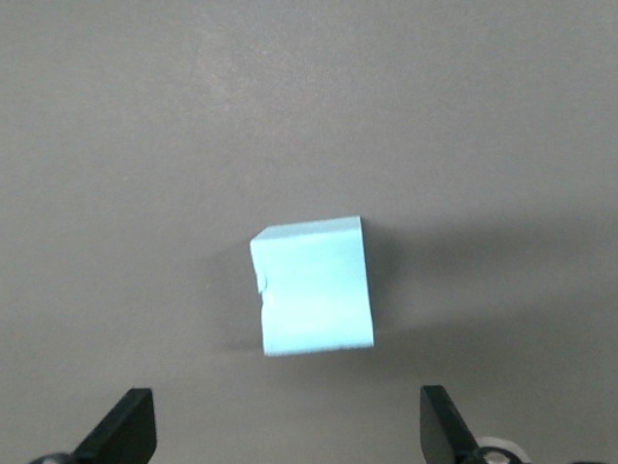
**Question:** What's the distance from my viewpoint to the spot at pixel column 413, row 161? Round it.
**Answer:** approximately 11 inches

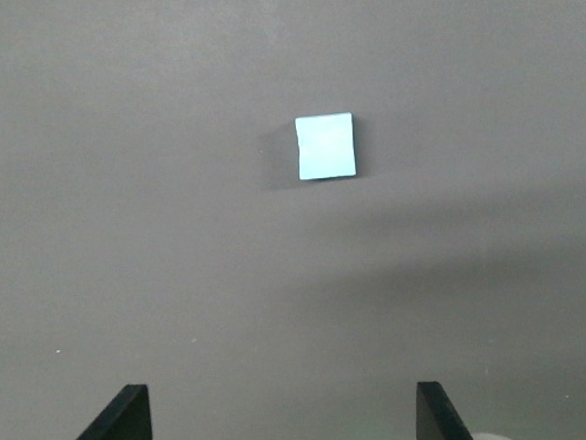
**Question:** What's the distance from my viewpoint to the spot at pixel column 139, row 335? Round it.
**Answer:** approximately 24 inches

